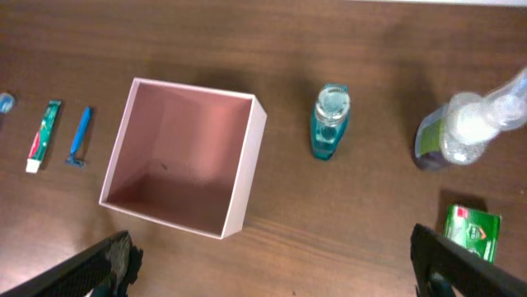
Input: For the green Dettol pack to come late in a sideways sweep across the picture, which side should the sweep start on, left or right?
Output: Left.
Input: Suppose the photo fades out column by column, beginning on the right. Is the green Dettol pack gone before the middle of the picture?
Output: Yes.
